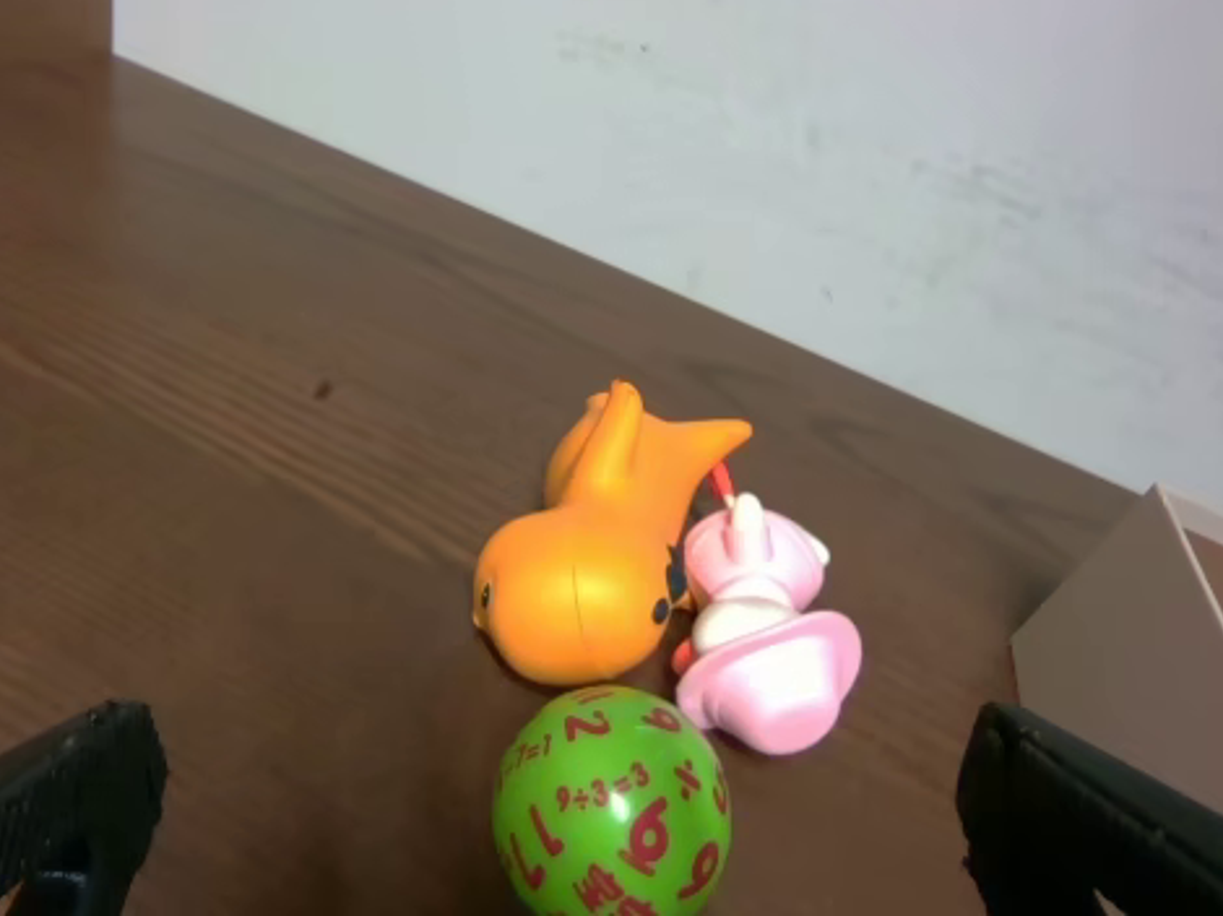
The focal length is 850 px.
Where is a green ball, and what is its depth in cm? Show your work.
Position in the image: (612, 800)
Opposite edges: (495, 800), (729, 800)
Size in pixels = 729 - 495 = 234 px
Actual size ≈ 6.3 cm
Depth = focal length * actual size / size in pixels = 850 * 6.3 / 234 = 22.9 cm
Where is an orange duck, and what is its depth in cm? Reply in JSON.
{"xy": [594, 550], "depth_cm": 28.1}
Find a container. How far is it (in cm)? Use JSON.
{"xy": [1193, 659], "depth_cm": 27.8}
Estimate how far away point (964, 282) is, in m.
0.55
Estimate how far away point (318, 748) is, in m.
0.26
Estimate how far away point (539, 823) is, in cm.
21.7
